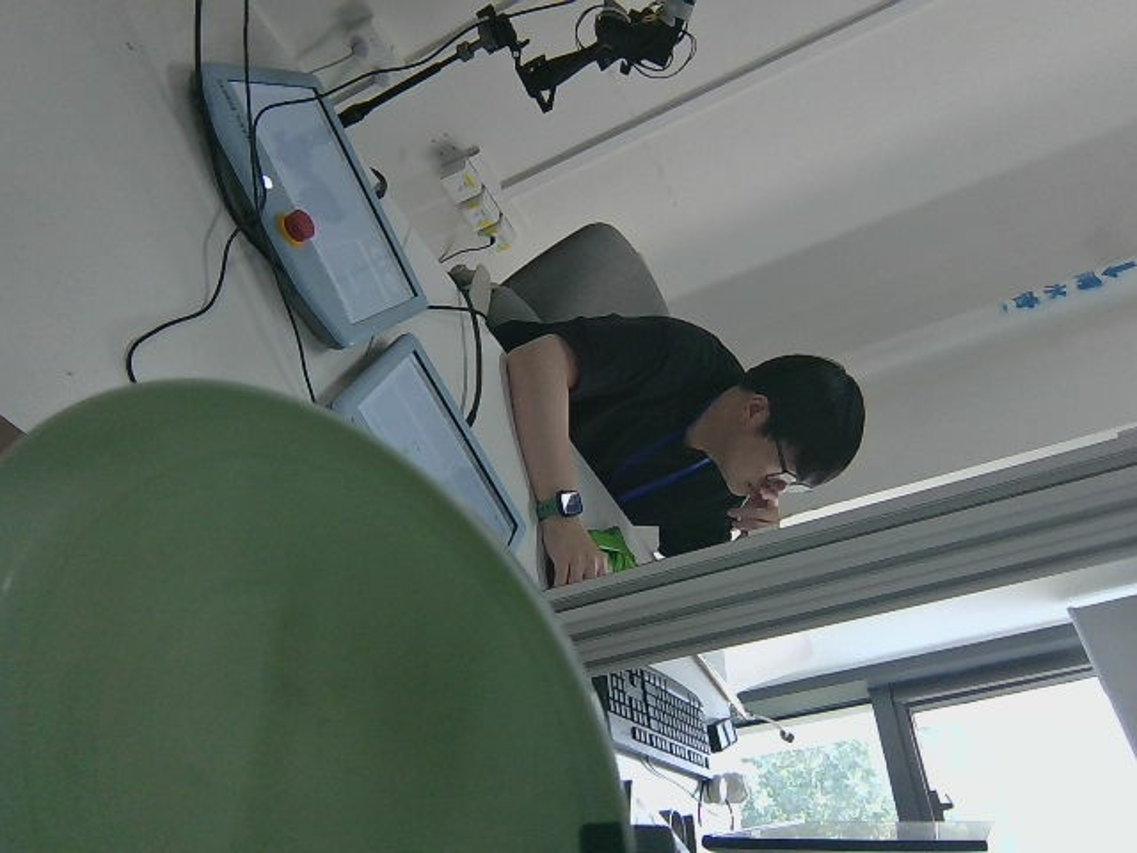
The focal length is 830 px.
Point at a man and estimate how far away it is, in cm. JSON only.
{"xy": [697, 439], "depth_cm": 145.4}
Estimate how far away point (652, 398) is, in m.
1.409
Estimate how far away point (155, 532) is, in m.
0.203
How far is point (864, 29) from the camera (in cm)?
209.1
